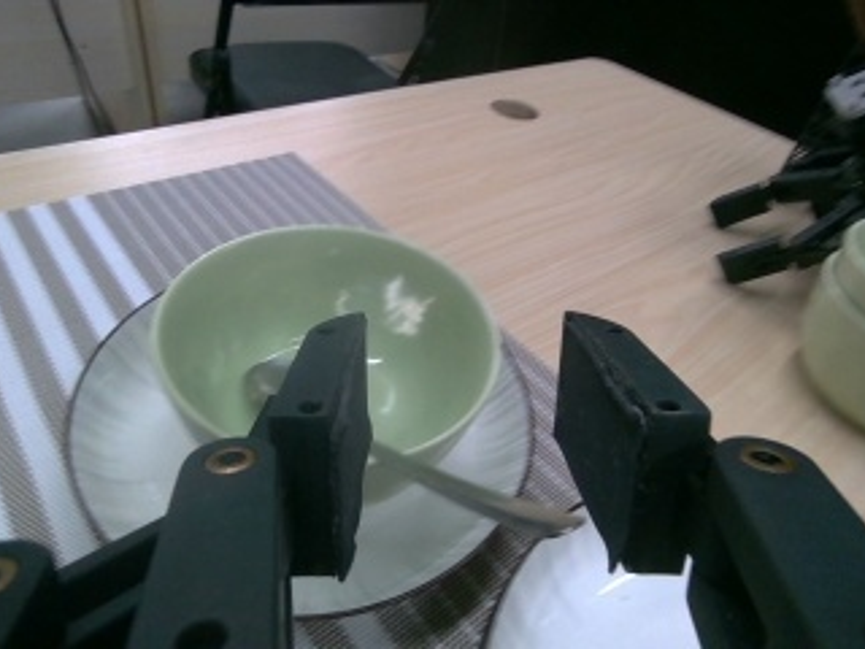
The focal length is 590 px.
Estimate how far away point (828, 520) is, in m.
0.058
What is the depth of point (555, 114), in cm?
58.8
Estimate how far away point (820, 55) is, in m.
1.002
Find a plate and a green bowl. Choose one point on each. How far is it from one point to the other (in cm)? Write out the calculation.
Plate: at (131, 439), depth ~ 23.6 cm
Green bowl: at (287, 277), depth ~ 25.5 cm
Difference across the image ~ 9.0 cm
Depth difference = 25.5 - 23.6 = 1.9 cm
Distance = sqrt(difference across the image**2 + depth difference**2) = sqrt(9.0**2 + 1.9**2) = 9.2 cm
